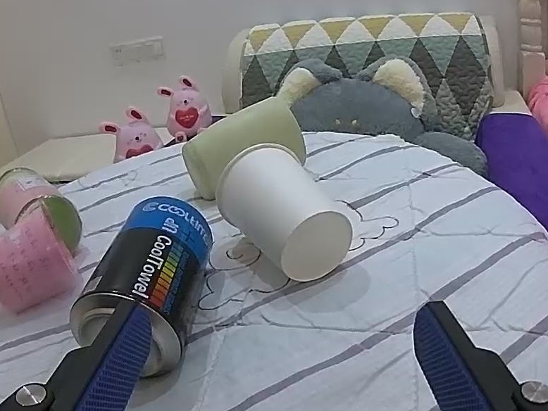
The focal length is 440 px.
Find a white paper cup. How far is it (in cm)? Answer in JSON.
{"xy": [266, 194], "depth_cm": 28.4}
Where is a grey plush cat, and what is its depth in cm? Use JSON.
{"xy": [387, 96], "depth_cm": 94.5}
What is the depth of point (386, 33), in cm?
105.5
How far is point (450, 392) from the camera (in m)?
0.087
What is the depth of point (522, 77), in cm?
105.2
